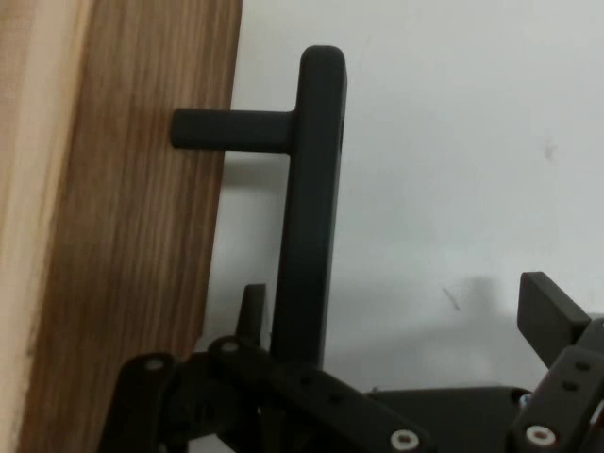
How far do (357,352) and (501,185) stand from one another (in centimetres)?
8.4

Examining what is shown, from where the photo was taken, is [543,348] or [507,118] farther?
[507,118]

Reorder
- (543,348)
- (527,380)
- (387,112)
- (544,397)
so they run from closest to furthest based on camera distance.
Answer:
(544,397) < (543,348) < (527,380) < (387,112)

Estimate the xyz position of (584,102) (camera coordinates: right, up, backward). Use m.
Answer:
(0.107, 0.047, -0.219)

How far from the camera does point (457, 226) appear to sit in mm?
218

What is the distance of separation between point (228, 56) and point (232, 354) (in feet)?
0.491

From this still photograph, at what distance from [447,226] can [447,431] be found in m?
0.123

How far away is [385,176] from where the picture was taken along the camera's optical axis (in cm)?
22.7

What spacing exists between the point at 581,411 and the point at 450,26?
178mm

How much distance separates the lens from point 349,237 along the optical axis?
8.81 inches

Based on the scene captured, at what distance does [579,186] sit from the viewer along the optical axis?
21.3 centimetres

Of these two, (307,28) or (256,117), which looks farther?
(307,28)

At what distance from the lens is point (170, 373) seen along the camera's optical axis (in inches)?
4.80

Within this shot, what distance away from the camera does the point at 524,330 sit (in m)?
0.185

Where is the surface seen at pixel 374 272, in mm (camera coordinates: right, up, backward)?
(27, -18, -219)

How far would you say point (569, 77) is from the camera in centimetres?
22.3

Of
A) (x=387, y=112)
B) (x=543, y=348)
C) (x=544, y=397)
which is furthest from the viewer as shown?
(x=387, y=112)

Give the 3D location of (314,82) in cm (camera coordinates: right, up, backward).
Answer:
(0.4, 4.4, -17.6)

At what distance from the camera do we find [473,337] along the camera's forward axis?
20.8 centimetres

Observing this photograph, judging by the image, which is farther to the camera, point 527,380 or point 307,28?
point 307,28

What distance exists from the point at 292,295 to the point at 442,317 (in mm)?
72

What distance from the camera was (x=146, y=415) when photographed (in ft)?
0.352

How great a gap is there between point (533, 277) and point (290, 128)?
0.089 meters
